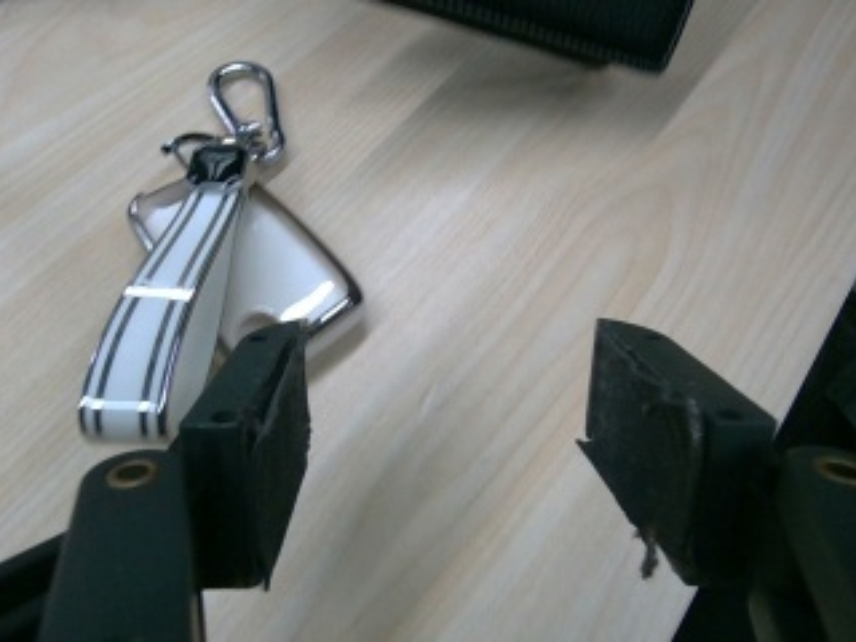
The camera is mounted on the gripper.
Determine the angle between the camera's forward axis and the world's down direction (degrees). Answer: 26
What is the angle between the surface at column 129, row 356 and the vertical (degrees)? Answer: 84
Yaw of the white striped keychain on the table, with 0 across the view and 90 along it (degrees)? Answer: 90
